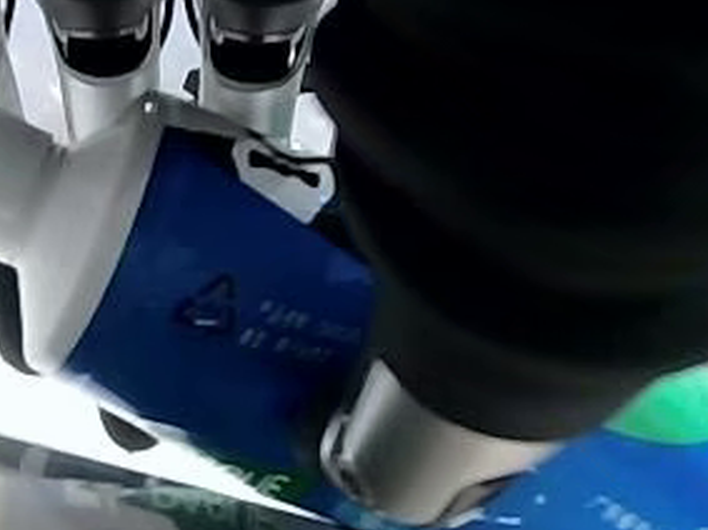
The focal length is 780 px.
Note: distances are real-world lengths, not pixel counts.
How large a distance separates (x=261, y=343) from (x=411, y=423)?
40 millimetres

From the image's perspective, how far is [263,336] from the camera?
0.419 ft

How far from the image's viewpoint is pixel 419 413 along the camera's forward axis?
91 millimetres

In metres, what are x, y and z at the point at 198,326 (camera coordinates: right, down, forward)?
(-0.025, 0.010, 0.126)

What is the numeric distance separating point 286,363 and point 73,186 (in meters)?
0.045

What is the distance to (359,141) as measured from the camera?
71 mm

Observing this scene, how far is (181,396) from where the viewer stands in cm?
13.0

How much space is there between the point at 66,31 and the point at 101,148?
0.022 metres

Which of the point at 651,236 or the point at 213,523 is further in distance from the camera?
the point at 213,523

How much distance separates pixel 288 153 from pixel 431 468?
0.062m

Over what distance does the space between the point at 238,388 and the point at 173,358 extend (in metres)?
0.012

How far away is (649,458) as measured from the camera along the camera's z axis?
174 millimetres

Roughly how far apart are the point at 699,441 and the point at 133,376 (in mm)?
122

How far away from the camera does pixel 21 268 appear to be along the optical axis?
4.97 inches

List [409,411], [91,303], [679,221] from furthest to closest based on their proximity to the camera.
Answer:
1. [91,303]
2. [409,411]
3. [679,221]

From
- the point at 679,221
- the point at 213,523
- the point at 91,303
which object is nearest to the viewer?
the point at 679,221

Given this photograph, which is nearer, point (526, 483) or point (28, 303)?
point (28, 303)

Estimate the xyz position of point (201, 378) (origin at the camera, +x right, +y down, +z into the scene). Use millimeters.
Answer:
(-26, 19, 129)

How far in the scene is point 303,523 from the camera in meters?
0.171

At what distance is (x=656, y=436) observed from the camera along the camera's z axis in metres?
0.176

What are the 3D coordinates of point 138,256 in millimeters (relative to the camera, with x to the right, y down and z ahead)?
(-34, -2, 120)

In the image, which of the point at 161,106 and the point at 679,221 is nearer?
the point at 679,221

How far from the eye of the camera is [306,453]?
133mm
